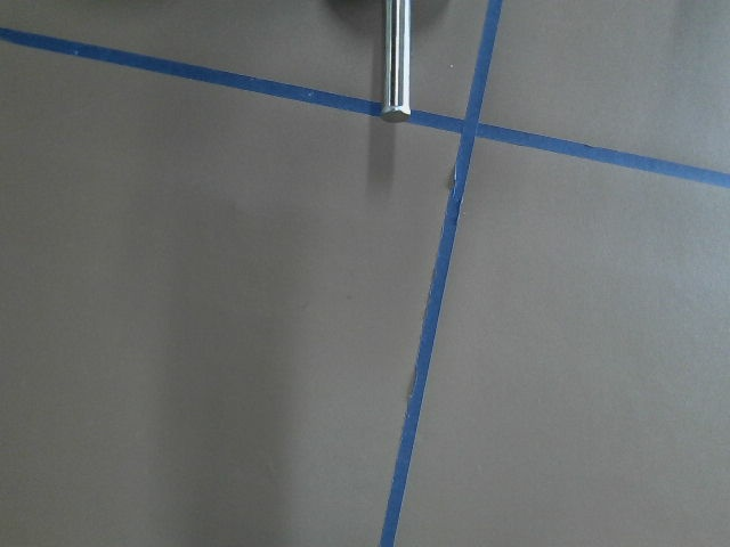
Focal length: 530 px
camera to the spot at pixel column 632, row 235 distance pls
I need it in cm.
Depth: 39.2cm.
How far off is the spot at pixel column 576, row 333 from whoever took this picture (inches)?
Estimated at 15.4in.
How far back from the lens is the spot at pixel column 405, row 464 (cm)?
It's 38.8cm away.
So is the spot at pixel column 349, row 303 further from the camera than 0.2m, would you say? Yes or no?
Yes.
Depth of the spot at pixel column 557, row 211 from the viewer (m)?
The depth is 0.389m.
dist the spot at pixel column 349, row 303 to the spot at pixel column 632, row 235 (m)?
Approximately 0.216m.
